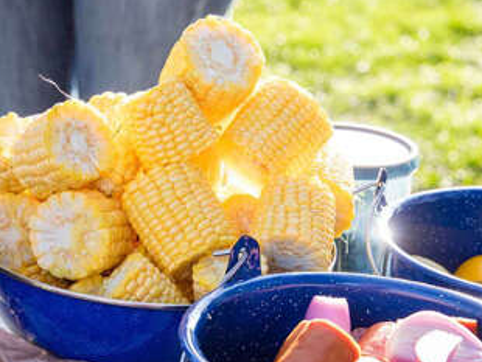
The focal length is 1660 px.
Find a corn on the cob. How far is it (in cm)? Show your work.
Pixel: (176, 215)
Edges: (139, 173), (209, 252)
Span in the image = sqrt((209 - 139)^2 + (252 - 173)^2) = 106 px
Real span ≈ 7.8 cm
Distance from the camera = focal length * real span / span in the image = 1660 * 7.8 / 106 = 122.2 cm
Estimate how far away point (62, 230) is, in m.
1.209
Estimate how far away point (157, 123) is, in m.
1.233
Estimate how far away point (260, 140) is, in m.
1.271
